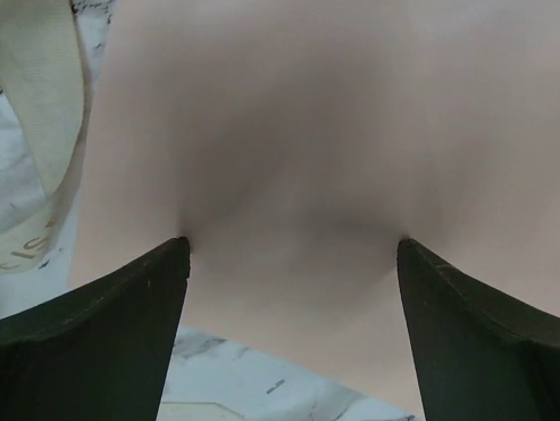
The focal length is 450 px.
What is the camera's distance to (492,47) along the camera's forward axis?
115 mm

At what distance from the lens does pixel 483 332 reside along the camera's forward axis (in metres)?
0.076

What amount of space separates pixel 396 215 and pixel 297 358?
8.3 cm

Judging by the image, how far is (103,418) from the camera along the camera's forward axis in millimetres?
93

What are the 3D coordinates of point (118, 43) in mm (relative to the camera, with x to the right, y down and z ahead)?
(-45, -47, 127)

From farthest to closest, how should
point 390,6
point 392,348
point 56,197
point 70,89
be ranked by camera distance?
point 392,348 → point 56,197 → point 70,89 → point 390,6

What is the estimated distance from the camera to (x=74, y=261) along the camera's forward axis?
0.572 ft

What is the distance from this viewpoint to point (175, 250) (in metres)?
0.140

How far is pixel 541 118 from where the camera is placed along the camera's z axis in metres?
0.124

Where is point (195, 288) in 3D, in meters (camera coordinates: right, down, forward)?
(-0.032, 0.030, 0.175)

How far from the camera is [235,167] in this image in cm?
14.4

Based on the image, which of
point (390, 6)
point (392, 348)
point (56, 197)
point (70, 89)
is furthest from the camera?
point (392, 348)

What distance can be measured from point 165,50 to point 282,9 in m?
0.035

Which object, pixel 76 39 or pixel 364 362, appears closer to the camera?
pixel 76 39

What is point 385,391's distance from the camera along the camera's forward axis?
199mm

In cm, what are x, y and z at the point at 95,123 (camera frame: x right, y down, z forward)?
(-5.7, -2.7, 14.1)

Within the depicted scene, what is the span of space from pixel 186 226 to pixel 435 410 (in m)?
0.098

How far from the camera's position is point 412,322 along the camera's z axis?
0.128 metres

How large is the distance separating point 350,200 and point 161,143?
0.063 meters

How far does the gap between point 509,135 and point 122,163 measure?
4.81 inches

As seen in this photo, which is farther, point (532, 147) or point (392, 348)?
point (392, 348)

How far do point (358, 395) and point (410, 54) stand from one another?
15.2cm

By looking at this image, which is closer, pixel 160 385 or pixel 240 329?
pixel 160 385
